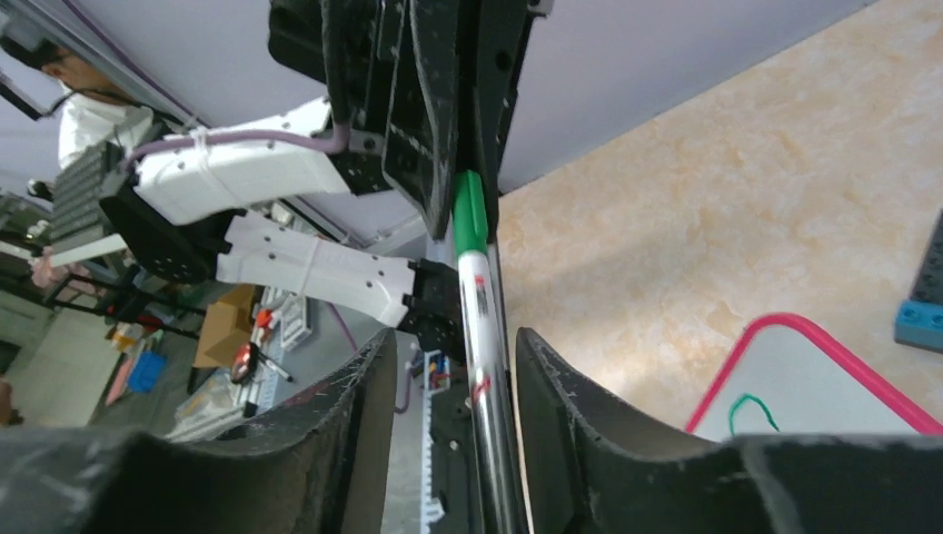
Q1. Please report the distance between the fingertips and the whiteboard seen at (794, 386). Use m. Just the number.
A1. 0.179

